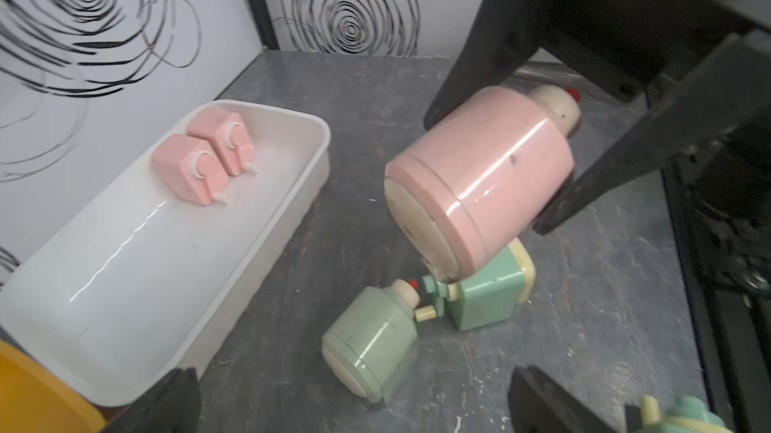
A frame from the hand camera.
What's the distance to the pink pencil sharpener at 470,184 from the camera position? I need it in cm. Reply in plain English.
Measured from the camera, the pink pencil sharpener at 470,184 is 12 centimeters away.
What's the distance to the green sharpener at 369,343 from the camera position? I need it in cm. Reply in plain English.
Measured from the camera, the green sharpener at 369,343 is 24 centimeters away.
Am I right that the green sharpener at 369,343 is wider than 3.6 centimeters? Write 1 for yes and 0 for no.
1
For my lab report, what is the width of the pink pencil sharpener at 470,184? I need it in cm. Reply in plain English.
The breadth of the pink pencil sharpener at 470,184 is about 5 centimeters.
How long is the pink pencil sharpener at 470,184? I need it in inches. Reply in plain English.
Taking its longest dimension, the pink pencil sharpener at 470,184 measures about 3 inches.
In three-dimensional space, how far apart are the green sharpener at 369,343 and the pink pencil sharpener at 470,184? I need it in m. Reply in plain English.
Measured in 3D, the distance from the green sharpener at 369,343 to the pink pencil sharpener at 470,184 is 0.16 meters.
